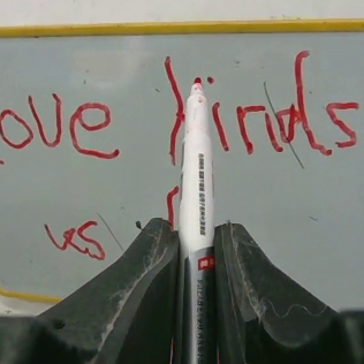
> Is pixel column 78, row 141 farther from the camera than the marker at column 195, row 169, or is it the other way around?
pixel column 78, row 141
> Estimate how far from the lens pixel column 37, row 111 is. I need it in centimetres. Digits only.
31.3
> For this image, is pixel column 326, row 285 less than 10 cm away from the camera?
No.
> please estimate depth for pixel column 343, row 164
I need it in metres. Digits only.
0.275
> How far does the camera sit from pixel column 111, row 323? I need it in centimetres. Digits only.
7.4
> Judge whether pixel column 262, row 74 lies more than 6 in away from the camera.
Yes.
